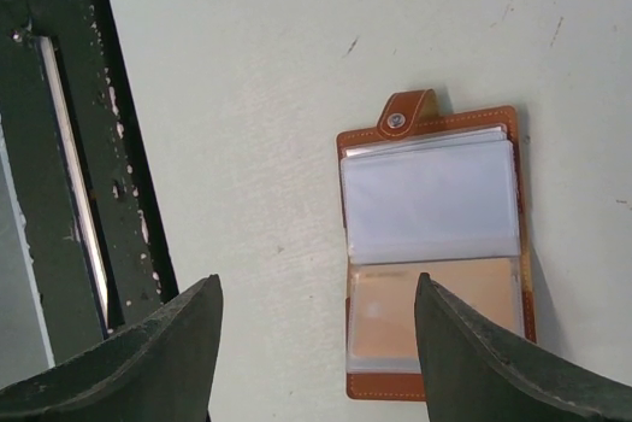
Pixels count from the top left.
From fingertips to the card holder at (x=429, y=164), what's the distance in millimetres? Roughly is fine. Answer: about 163 mm
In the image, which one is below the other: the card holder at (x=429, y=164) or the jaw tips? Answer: the jaw tips
